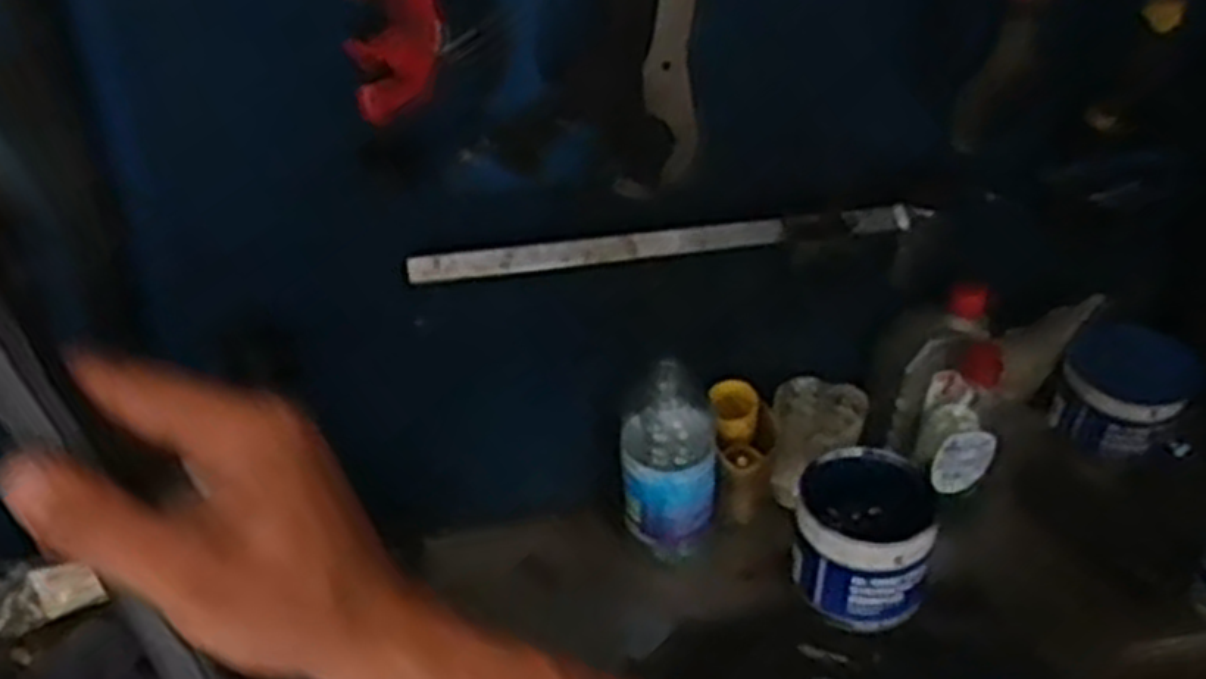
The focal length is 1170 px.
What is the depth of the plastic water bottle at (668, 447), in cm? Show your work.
Edge pixels: (668, 358), (668, 561)
Actual size: about 15.4 cm
Apparent size = 561 - 358 = 203 px
Depth = focal length * actual size / apparent size = 1170 * 15.4 / 203 = 88.8 cm
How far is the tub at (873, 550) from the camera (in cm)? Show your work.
Edge pixels: (864, 446), (864, 632)
Actual size: about 13.9 cm
Apparent size = 632 - 446 = 186 px
Depth = focal length * actual size / apparent size = 1170 * 13.9 / 186 = 87.4 cm
